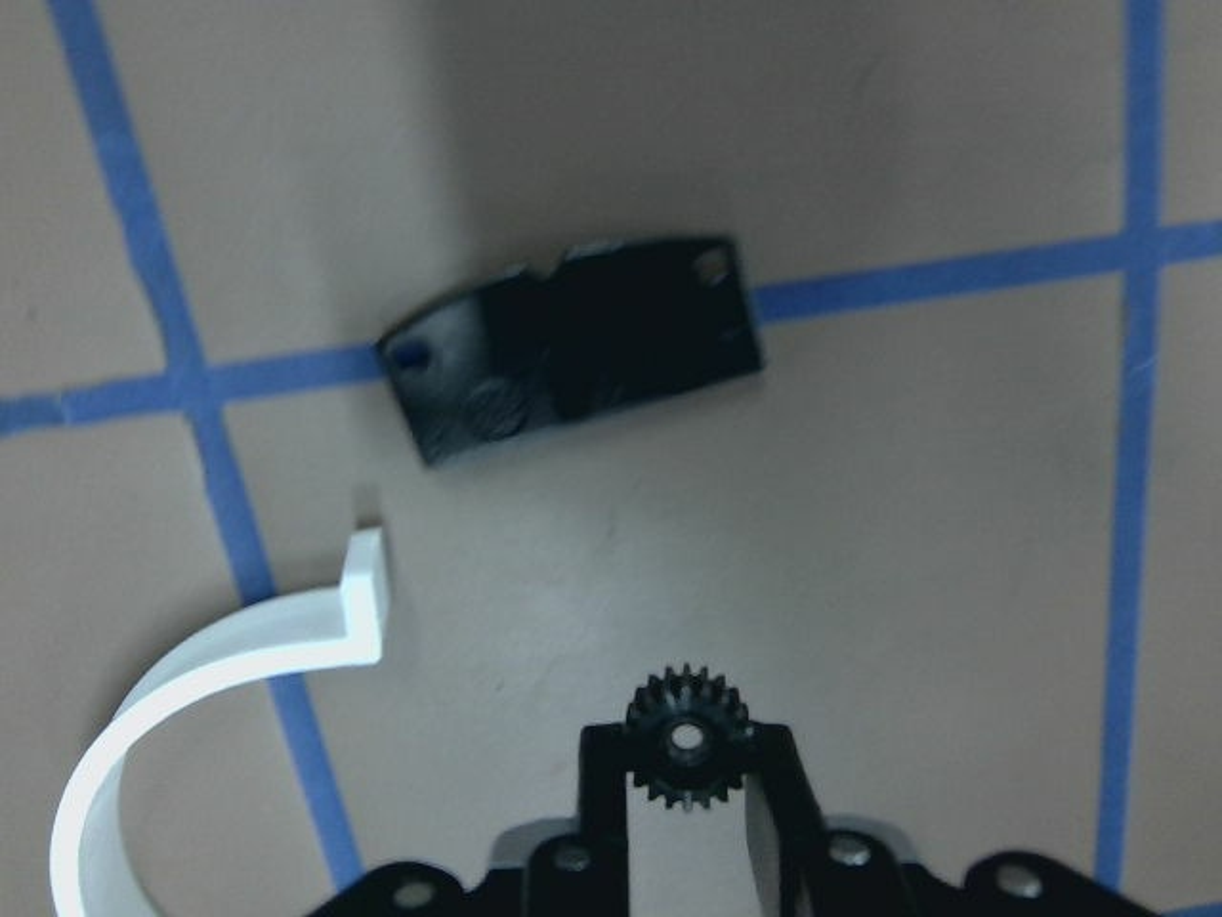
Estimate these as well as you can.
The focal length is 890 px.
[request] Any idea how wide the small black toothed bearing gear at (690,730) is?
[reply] Just about 2.0 centimetres.
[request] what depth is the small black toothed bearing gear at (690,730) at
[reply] 14.9 centimetres, roughly.
